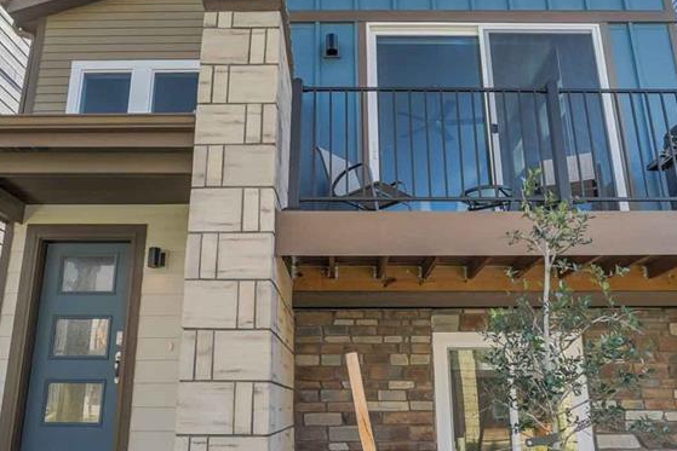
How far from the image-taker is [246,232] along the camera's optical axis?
3.11 meters

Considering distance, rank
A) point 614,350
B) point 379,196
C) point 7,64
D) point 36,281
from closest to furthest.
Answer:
1. point 614,350
2. point 379,196
3. point 36,281
4. point 7,64

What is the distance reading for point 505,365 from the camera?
8.39 feet

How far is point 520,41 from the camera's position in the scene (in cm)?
491

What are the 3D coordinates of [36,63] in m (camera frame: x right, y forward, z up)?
(-2.84, 5.25, 1.53)

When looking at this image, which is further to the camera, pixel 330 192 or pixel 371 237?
pixel 330 192

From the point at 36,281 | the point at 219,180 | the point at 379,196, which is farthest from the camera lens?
the point at 36,281

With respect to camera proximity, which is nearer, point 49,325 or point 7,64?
point 49,325

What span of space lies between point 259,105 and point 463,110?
214 cm

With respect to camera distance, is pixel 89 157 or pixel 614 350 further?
pixel 89 157

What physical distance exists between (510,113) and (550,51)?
0.73 meters

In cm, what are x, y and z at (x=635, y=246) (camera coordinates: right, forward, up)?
(175, 346, -12)

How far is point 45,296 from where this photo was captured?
473 centimetres

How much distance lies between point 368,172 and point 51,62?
10.8ft

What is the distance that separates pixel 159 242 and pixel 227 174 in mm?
1864

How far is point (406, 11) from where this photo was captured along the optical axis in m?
4.92

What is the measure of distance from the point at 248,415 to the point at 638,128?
3.73m

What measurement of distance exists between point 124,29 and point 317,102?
86.8 inches

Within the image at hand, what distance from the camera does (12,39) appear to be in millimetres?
7225

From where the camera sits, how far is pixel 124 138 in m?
3.57

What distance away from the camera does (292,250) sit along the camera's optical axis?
333 cm

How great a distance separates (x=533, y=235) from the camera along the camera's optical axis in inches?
123

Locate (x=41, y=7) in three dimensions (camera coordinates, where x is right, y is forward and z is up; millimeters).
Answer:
(-2827, 5298, 2079)
